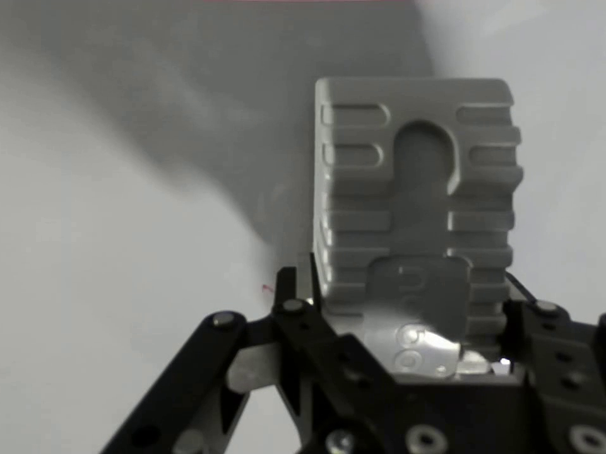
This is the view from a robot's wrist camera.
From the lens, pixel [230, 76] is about 16.2cm away.
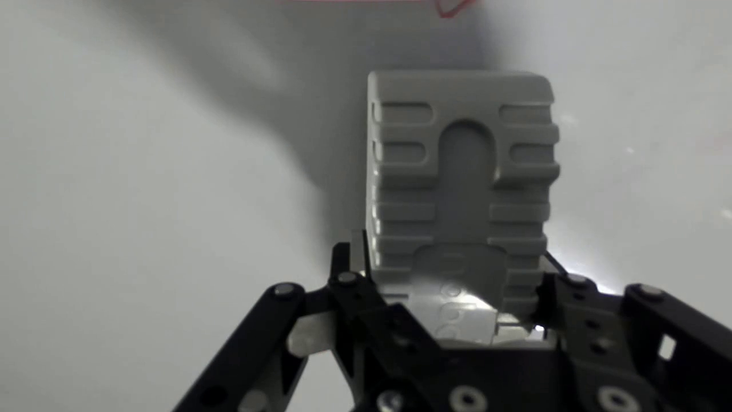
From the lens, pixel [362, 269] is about 13.4cm away.
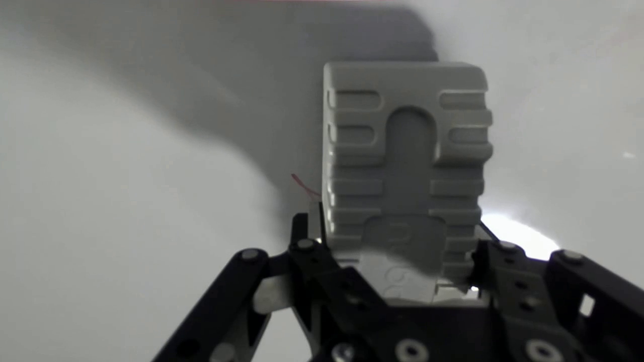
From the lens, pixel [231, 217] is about 20.2cm away.
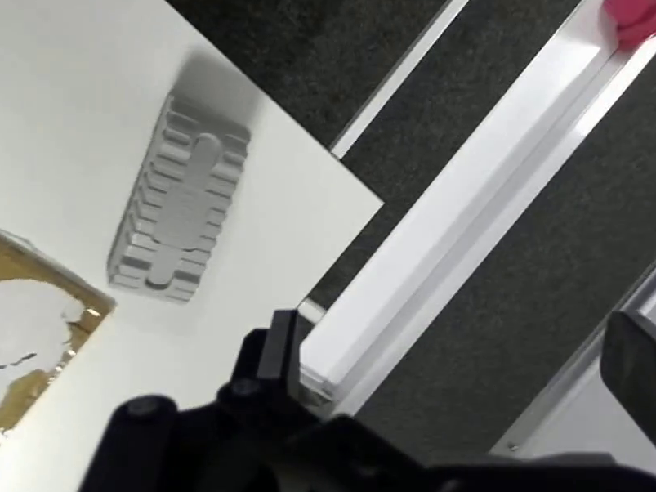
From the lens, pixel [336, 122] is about 122.1cm away.
